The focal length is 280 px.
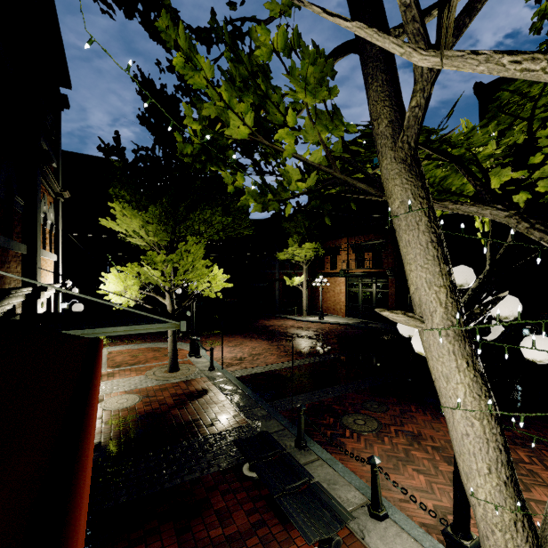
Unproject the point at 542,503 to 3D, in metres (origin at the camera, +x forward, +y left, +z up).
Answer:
(4.66, -4.42, -3.79)

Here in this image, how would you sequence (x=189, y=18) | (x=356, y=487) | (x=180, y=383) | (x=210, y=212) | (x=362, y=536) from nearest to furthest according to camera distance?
(x=362, y=536)
(x=356, y=487)
(x=180, y=383)
(x=210, y=212)
(x=189, y=18)

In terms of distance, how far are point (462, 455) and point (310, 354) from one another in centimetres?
1180

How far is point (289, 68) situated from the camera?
2252 mm

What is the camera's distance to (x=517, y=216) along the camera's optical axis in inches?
79.3

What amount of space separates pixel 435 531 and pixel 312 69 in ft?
19.9

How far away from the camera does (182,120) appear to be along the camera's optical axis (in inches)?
177

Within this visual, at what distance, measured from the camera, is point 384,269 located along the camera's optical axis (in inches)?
854

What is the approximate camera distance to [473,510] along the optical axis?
80.6 inches

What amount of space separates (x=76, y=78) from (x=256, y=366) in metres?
102

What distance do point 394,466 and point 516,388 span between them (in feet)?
22.9

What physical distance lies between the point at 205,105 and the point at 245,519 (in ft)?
18.0

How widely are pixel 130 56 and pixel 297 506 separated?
108m

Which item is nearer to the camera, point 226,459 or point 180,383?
point 226,459

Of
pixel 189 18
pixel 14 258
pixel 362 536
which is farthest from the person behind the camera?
pixel 189 18

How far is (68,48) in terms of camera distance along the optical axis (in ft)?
246

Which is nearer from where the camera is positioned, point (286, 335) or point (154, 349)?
point (154, 349)

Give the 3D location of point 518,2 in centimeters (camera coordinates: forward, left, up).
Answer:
(7475, -6334, 7036)

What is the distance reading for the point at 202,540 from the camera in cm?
387

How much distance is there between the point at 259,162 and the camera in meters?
5.51

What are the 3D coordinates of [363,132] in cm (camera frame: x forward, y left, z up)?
(383, -120, 189)

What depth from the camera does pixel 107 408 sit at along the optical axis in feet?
25.1

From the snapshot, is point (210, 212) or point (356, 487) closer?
point (356, 487)
